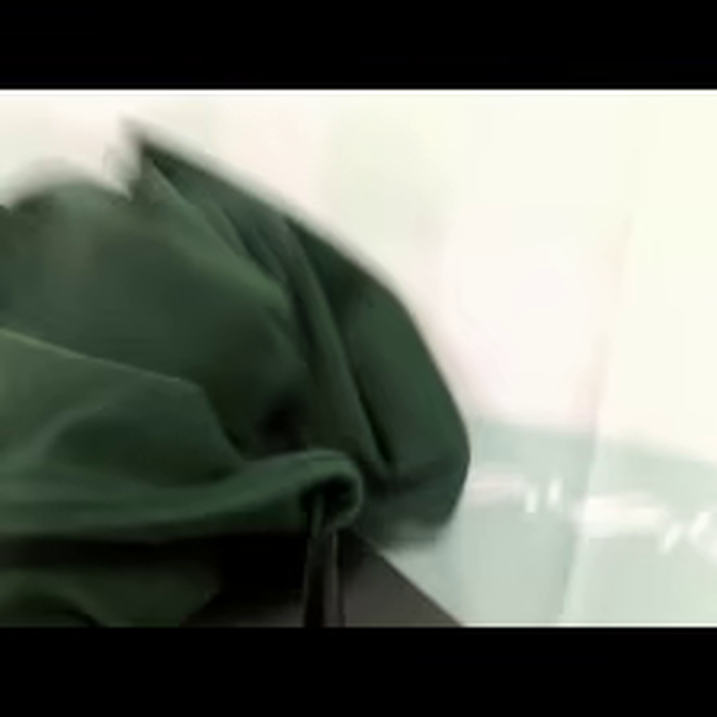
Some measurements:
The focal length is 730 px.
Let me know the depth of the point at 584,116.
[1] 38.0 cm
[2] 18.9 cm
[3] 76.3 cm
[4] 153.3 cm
2

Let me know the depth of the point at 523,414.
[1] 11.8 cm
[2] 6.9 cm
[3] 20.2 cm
3

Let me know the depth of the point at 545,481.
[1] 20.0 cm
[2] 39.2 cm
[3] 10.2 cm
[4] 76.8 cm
1

